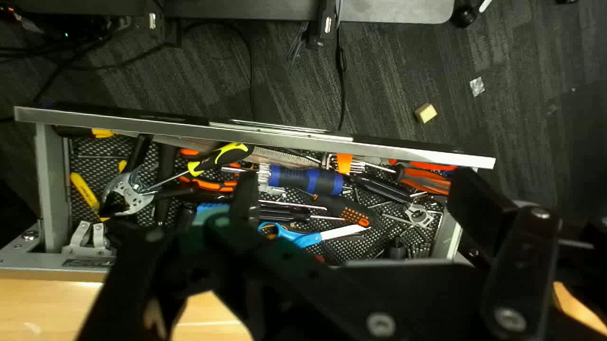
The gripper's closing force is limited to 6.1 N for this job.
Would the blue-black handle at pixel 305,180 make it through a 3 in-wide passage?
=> yes
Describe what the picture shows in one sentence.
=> A camera looks down past dark robot or gripper parts at an open metal drawer full of assorted hand tools, above a dark carpeted floor.
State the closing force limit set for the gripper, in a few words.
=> 6.1 N
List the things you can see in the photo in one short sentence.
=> An open drawer of hand tools, including screwdrivers and scissors with blue handles, plus a small yellowish block on dark carpet, black cables and part of a wooden surface.
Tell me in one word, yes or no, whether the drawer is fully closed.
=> No
